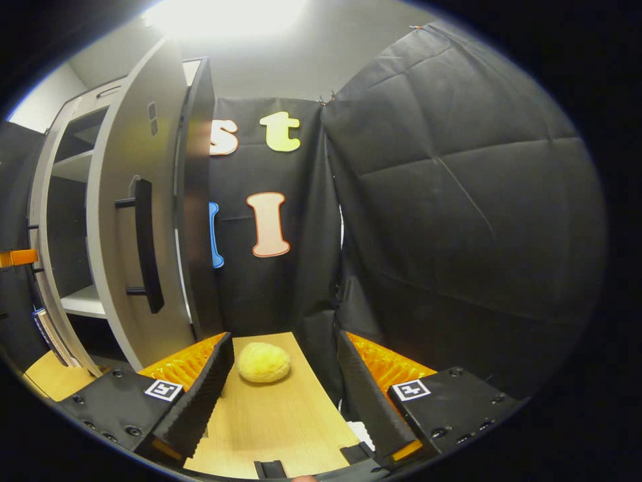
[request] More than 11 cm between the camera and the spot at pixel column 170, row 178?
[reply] yes
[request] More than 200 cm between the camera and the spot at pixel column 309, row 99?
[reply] no
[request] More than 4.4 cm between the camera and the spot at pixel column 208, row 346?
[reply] yes
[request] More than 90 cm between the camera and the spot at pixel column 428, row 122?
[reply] no
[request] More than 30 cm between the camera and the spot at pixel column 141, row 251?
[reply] no
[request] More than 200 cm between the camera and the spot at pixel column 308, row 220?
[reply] no
